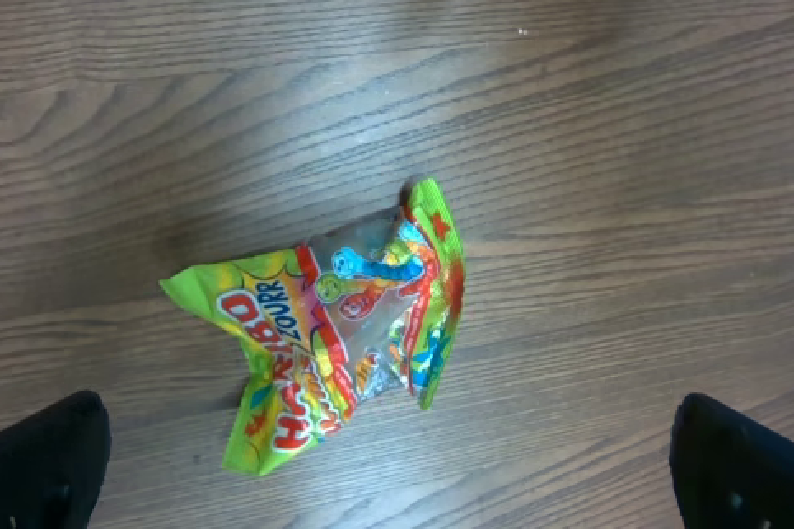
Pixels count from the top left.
(1) With respect to the gripper, is the colourful snack bag at (338, 307) located on the left or on the right? Return JSON.
Solution: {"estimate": "left"}
(2) Estimate how much forward motion is left before the fingertips draw level with the colourful snack bag at (338, 307). (Unit: cm) Return JSON.
Solution: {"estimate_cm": 17.0}
